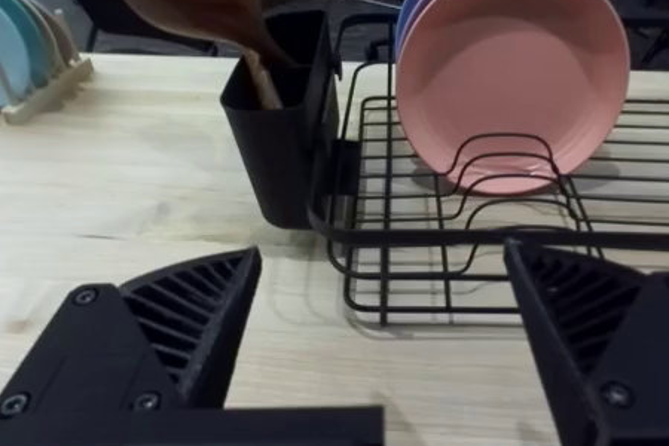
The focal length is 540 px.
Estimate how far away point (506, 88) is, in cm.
42.8
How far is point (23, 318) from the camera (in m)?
0.356
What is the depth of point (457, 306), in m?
0.351
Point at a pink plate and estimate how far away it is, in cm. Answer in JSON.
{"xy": [515, 54], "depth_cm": 41.8}
